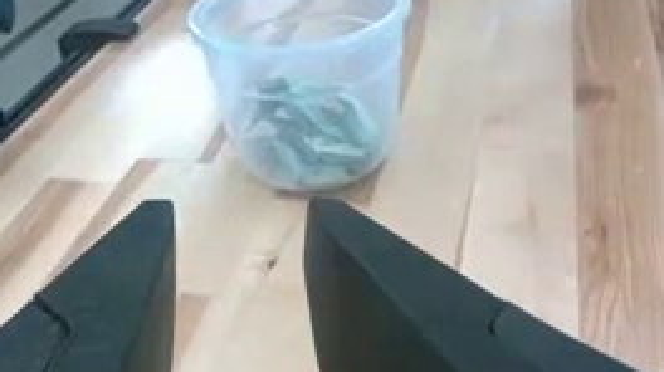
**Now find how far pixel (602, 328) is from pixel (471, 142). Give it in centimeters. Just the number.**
13.7

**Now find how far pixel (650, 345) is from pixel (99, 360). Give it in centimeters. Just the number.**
28.0

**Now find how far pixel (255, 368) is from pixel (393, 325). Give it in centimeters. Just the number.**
23.8

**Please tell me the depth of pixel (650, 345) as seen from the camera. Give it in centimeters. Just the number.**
31.2

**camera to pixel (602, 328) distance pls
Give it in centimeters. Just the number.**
32.0

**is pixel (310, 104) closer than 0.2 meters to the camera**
Nope

